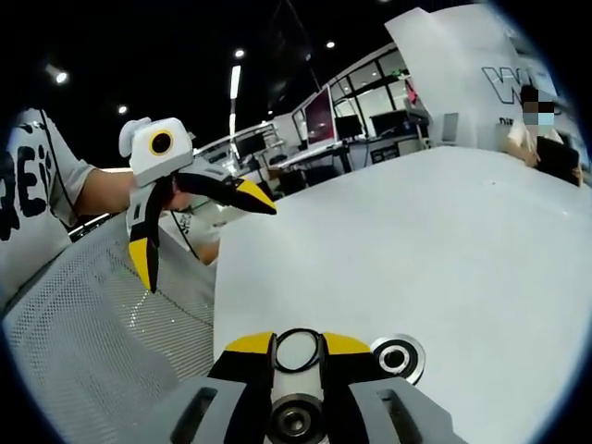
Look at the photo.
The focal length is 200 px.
### What's the depth to the surface at (144, 154)?
14.7 cm

### Quick one: the surface at (164, 152) or the ringed metal wheel at (398, 359), which is farther out from the camera?
the surface at (164, 152)

### Between the ringed metal wheel at (398, 359) and the surface at (144, 154), how far is it?
28.3 cm

### Please report the distance between the lens and the surface at (241, 314).
20.0 cm

